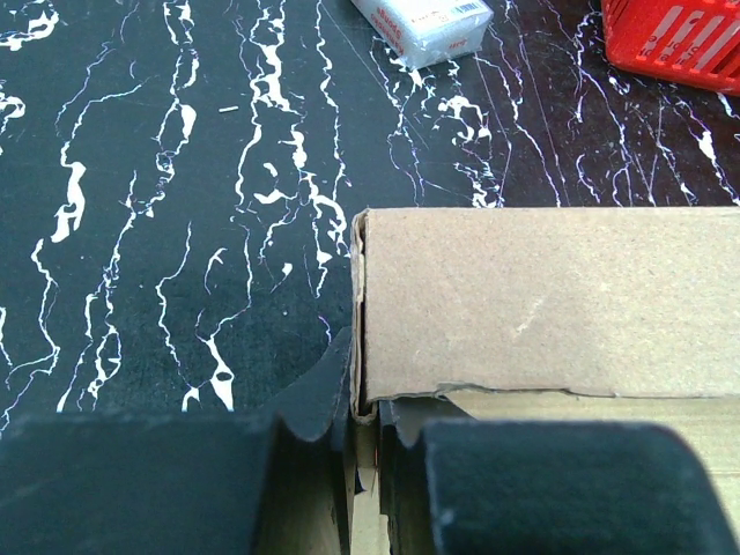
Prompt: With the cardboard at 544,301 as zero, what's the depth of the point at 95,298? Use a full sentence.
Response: The additional distance from the camera to the point at 95,298, beyond the cardboard at 544,301, is 12.9 centimeters.

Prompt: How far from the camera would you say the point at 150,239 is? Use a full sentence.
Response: From the look of it, the point at 150,239 is 24.4 centimeters from the camera.

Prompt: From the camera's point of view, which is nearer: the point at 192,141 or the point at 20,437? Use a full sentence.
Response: The nearer to the camera, of the point at 192,141 and the point at 20,437, is the point at 20,437.

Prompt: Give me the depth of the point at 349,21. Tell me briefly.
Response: The point at 349,21 is at a depth of 33.8 centimeters.

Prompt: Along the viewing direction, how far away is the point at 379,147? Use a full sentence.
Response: The distance from the camera to the point at 379,147 is 29.1 centimeters.

